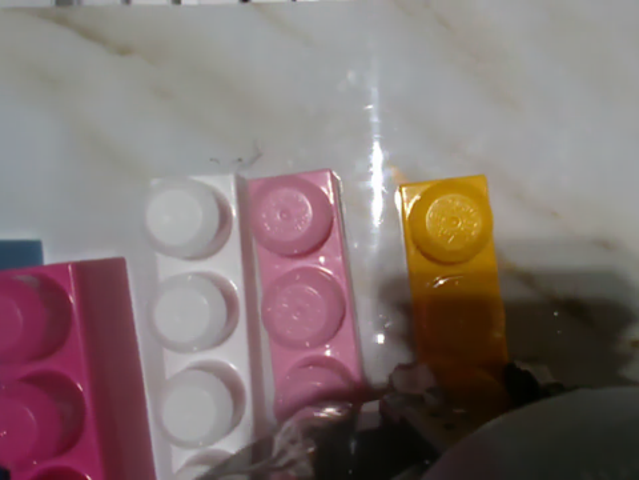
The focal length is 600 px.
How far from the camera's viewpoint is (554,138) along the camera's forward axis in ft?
0.73

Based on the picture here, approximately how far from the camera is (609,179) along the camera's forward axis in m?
0.22

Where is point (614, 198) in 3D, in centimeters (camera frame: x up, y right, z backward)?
(1.6, 11.1, -22.1)

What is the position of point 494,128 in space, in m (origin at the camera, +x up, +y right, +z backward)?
(0.042, 0.067, -0.226)

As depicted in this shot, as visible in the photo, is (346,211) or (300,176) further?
(346,211)

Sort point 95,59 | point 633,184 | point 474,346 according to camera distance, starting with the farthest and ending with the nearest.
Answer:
1. point 95,59
2. point 633,184
3. point 474,346

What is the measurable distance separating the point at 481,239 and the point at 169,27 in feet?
0.47

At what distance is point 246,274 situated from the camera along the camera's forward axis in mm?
219

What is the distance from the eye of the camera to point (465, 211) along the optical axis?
19.2 centimetres

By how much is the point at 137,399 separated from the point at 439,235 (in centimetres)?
12.9

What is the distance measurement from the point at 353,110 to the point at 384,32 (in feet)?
0.10

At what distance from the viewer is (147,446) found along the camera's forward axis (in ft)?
0.77

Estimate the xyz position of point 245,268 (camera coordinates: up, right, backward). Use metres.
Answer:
(-0.010, -0.026, -0.218)

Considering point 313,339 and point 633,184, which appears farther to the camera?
point 633,184

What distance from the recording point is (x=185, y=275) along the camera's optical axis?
20.2 cm

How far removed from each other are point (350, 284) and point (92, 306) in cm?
8.9

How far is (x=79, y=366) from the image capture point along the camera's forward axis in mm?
203

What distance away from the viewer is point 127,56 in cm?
24.0

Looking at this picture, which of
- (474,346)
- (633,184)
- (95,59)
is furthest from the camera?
(95,59)

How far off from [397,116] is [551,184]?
0.210ft

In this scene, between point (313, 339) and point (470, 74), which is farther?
point (470, 74)

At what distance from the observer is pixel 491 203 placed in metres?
0.23

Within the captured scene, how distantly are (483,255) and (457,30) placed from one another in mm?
89
